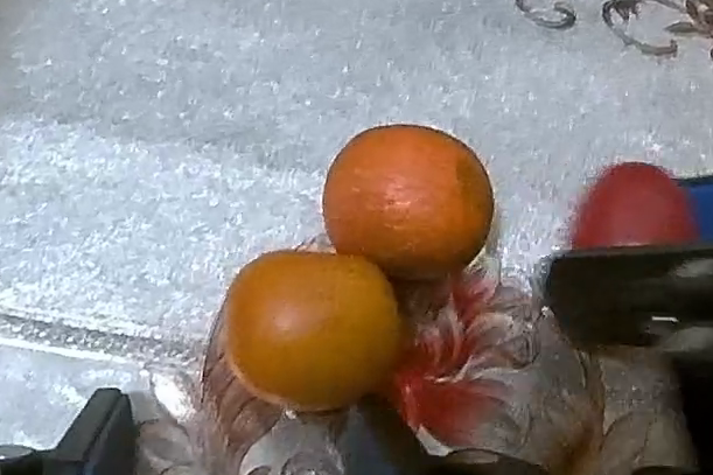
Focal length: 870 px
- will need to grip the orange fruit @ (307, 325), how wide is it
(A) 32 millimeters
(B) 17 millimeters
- A
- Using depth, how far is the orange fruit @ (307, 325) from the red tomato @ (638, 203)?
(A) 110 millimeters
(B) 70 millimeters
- B
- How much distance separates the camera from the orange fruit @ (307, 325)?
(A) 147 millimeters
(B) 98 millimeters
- A
